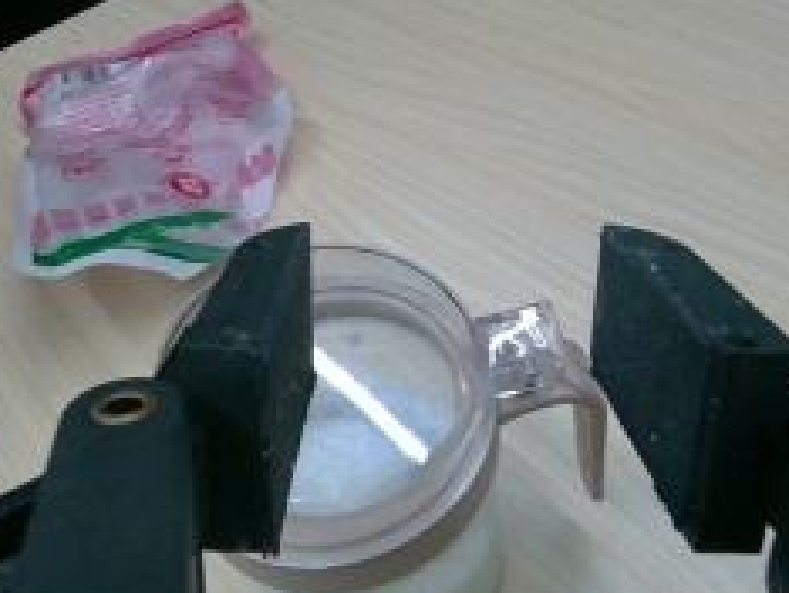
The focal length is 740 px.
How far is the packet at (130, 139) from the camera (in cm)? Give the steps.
True size ≈ 13.3 cm
Edges: (31, 137), (283, 143)
Apparent size = √((283 − 31)² + (143 − 137)²) = 252 px
Distance from the camera = focal length × true size ÷ apparent size = 740 × 13.3 ÷ 252 = 39.1 cm
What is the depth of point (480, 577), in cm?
19.9
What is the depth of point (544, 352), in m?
0.165
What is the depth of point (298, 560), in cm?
15.0
